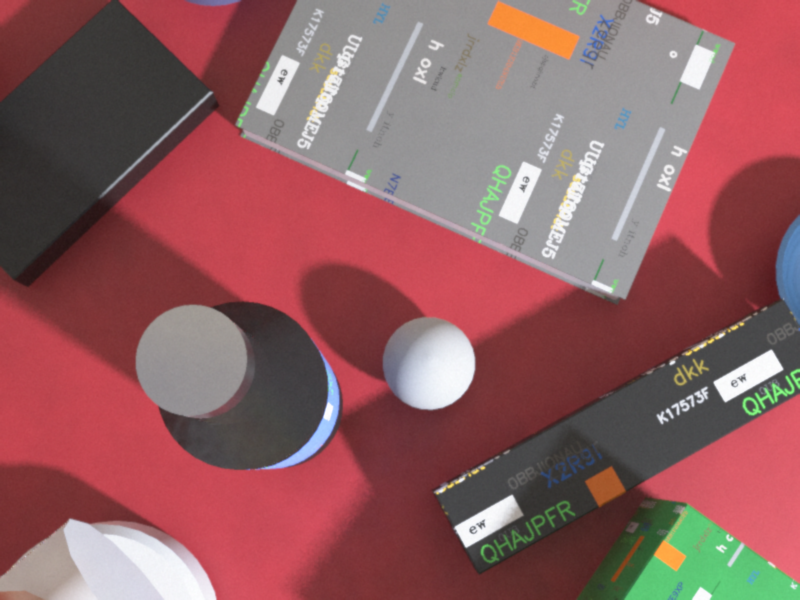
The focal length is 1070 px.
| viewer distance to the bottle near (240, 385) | 29.0 centimeters |
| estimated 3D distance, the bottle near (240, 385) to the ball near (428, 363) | 19.7 centimeters |
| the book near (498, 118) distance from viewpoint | 52.1 centimeters |
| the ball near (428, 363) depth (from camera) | 47.9 centimeters |
